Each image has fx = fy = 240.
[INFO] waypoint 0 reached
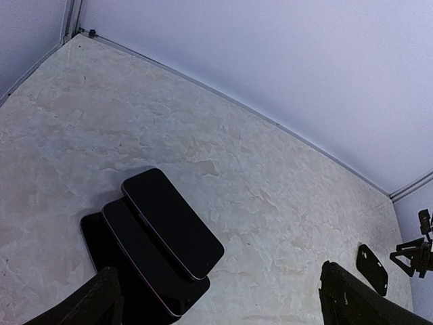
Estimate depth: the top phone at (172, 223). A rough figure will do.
around 28 centimeters
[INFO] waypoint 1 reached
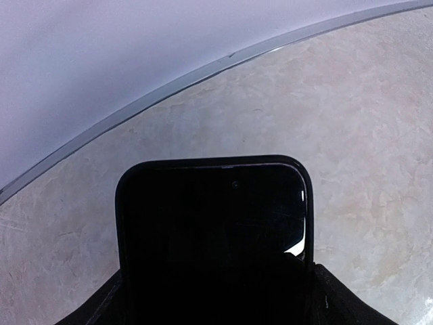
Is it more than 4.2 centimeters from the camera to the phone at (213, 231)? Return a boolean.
true
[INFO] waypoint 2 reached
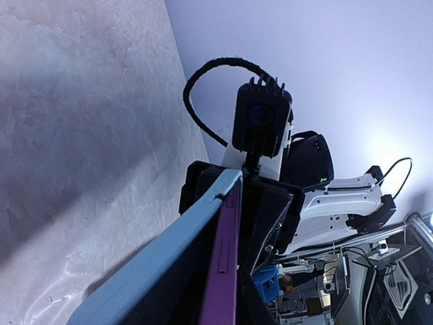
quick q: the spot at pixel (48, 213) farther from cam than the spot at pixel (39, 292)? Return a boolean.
true
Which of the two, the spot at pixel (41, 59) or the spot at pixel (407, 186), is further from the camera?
the spot at pixel (407, 186)
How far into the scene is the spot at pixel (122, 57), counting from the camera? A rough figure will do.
around 27 centimeters
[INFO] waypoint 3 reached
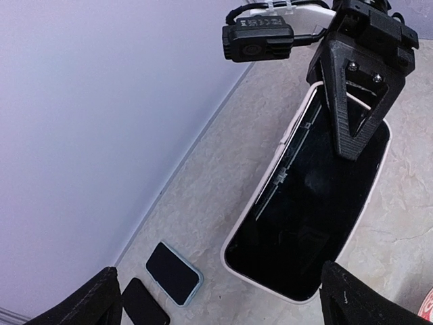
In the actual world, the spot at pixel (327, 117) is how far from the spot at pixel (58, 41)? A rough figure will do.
around 52 centimeters
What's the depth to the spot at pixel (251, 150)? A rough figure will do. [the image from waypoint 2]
around 17 centimeters
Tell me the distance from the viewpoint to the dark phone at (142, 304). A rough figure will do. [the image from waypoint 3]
around 41 centimeters
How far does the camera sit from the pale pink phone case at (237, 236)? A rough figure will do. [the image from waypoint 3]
around 15 centimeters
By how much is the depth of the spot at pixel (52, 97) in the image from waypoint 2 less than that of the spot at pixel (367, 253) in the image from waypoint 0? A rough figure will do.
32 centimeters
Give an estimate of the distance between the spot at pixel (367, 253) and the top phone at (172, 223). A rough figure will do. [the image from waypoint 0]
around 49 centimeters
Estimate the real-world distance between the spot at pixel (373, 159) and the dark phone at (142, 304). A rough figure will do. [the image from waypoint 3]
around 47 centimeters
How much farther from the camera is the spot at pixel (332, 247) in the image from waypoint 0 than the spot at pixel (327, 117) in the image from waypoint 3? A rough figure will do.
27 centimeters
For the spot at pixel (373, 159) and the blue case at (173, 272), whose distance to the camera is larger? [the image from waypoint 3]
the blue case at (173, 272)
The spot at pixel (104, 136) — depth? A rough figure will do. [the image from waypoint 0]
around 31 centimeters
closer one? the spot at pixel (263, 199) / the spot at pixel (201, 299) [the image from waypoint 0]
the spot at pixel (201, 299)
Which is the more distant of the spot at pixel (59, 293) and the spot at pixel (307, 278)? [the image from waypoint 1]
the spot at pixel (59, 293)
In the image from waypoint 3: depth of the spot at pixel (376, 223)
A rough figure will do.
around 28 centimeters
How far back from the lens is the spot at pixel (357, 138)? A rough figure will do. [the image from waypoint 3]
around 14 centimeters
